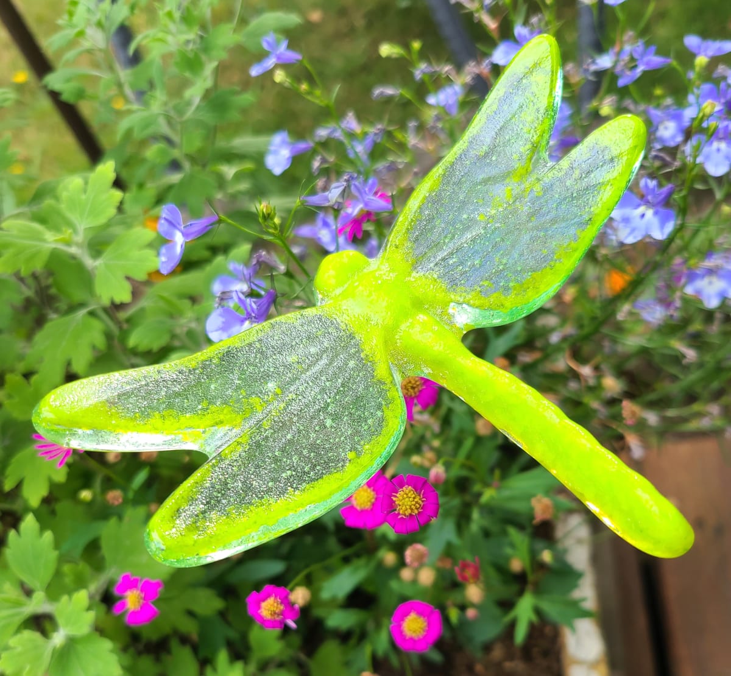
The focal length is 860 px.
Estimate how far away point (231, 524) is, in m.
0.18
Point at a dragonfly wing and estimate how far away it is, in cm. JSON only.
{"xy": [259, 432], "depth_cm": 18.9}
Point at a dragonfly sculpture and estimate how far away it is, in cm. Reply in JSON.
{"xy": [387, 332], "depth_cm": 19.7}
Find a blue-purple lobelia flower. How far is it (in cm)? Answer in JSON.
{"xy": [178, 235], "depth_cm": 24.3}
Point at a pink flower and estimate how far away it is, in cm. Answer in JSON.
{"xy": [409, 503], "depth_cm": 23.2}
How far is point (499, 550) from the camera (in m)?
0.34
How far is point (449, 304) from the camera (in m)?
0.20
